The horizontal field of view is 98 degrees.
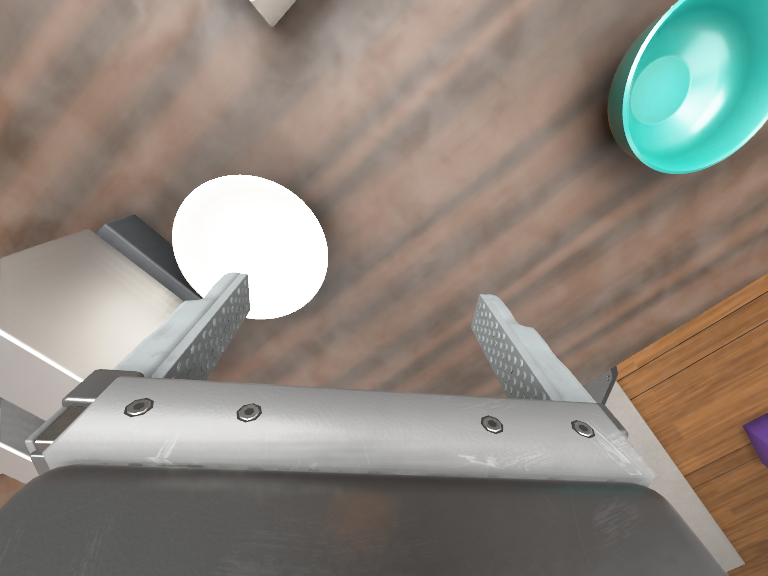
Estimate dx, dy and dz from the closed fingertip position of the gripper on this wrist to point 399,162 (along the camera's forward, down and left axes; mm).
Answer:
(100, -107, -21)

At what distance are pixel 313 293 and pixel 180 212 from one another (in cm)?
10.6

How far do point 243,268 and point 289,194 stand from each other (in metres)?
0.090

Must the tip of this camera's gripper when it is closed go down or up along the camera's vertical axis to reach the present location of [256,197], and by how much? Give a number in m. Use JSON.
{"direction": "up", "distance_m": 0.076}

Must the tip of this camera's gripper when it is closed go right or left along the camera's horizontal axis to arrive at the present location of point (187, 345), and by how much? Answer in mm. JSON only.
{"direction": "left", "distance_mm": 52}

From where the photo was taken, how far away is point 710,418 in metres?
1.523

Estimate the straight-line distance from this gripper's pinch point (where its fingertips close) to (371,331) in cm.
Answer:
16.7

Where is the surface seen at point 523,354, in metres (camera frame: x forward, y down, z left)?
(0.120, 0.024, -0.051)

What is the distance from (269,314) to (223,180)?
0.104 m

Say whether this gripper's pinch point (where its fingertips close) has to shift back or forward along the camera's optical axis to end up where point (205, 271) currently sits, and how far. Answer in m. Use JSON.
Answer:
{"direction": "forward", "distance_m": 0.097}

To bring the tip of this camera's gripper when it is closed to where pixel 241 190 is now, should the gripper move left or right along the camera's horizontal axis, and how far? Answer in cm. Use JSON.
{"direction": "left", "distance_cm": 9.7}

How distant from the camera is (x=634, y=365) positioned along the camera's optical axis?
1364mm

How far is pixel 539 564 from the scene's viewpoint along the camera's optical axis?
4.7 cm

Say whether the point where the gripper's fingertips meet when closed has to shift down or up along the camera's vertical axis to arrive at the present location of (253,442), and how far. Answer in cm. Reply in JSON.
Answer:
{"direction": "down", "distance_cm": 2.1}

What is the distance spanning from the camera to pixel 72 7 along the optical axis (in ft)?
0.698

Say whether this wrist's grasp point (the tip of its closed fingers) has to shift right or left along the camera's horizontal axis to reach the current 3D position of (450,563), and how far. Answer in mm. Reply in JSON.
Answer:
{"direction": "right", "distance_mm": 18}

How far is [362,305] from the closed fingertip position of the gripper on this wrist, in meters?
0.151

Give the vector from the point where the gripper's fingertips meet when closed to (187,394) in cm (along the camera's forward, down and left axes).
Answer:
(-9.5, 1.5, 3.2)

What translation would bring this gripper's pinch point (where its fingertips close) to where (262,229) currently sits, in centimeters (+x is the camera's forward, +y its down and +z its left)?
(10.8, -5.5, 9.1)

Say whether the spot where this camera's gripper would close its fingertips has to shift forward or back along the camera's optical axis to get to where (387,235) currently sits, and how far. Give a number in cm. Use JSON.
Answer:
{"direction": "forward", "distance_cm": 12.4}
